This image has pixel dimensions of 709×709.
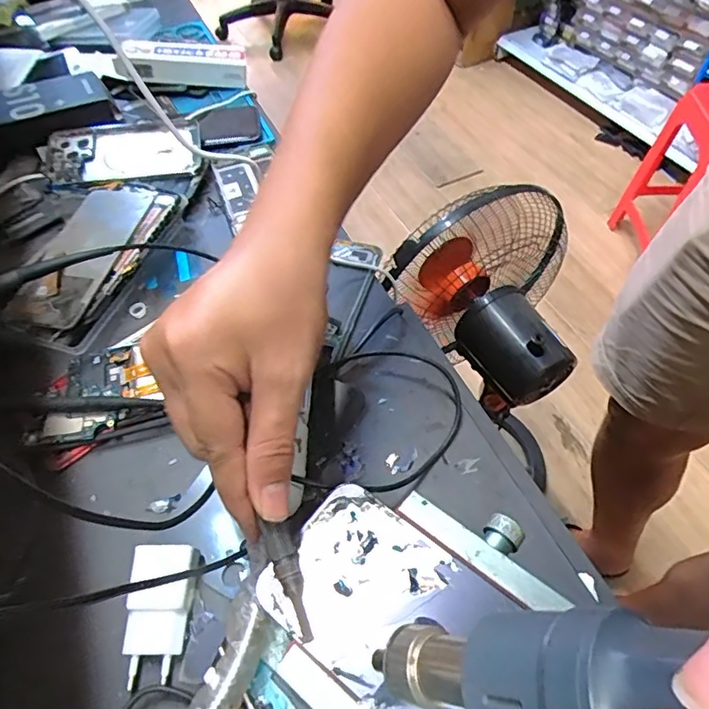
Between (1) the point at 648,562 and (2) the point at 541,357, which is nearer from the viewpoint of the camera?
(2) the point at 541,357

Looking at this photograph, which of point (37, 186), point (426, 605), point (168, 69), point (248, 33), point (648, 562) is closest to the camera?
point (426, 605)

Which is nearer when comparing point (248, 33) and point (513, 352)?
point (513, 352)

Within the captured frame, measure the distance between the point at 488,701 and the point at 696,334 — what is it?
51.1cm

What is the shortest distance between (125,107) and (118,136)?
8.3 centimetres

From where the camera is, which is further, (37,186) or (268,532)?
(37,186)

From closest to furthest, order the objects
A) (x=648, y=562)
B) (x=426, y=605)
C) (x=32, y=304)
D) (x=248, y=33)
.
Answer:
1. (x=426, y=605)
2. (x=32, y=304)
3. (x=648, y=562)
4. (x=248, y=33)

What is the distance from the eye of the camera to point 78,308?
42.2 cm

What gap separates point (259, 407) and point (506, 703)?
0.150 m

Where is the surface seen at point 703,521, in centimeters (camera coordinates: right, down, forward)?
(75.7, 36.2, 115.7)

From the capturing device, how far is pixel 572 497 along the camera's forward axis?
3.669ft

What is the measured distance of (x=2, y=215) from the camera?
1.667 feet

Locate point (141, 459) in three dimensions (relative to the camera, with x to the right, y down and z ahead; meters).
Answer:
(-0.153, 0.075, 0.383)

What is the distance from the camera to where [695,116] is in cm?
125.5

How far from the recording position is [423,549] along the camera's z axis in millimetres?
268

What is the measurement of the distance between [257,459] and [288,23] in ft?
8.503

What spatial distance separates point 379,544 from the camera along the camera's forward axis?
0.885 feet

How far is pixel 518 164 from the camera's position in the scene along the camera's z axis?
70.90 inches

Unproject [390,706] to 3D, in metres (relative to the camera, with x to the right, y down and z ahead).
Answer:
(0.015, 0.151, 0.228)

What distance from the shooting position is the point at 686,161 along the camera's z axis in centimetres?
163.8

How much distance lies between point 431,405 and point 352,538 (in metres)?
0.149

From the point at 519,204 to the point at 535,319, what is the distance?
16.2 cm

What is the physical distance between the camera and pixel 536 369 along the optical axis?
27.56 inches
